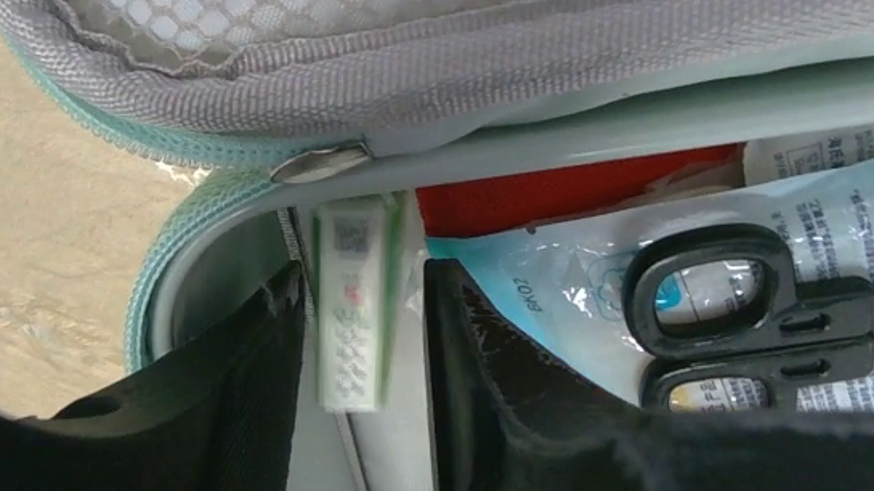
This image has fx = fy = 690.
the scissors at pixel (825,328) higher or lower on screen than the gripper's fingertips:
lower
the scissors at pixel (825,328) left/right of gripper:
right
